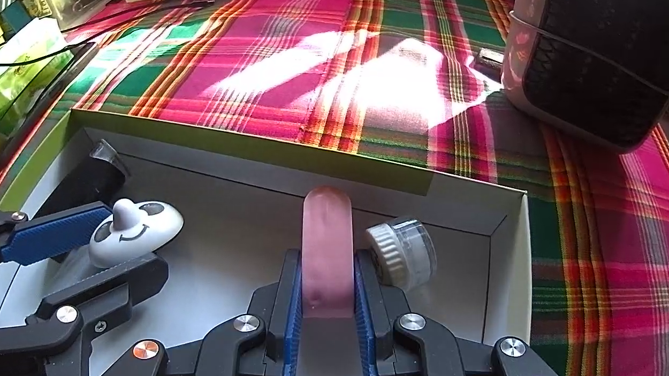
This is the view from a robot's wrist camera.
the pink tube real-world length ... 4.8 centimetres.
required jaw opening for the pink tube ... 1.7 centimetres.
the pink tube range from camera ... 11.0 centimetres.
